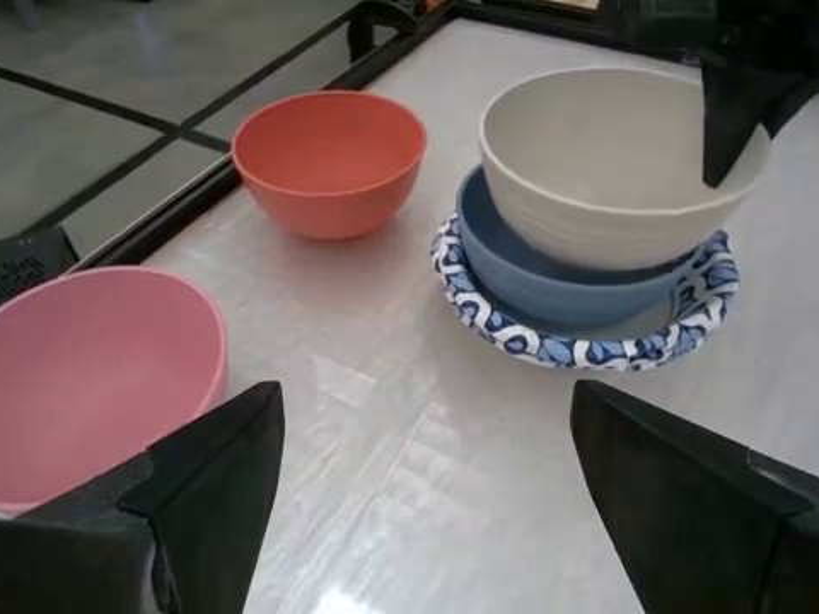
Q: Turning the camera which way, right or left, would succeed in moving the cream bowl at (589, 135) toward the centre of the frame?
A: right
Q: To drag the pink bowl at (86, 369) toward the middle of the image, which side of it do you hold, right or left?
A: right
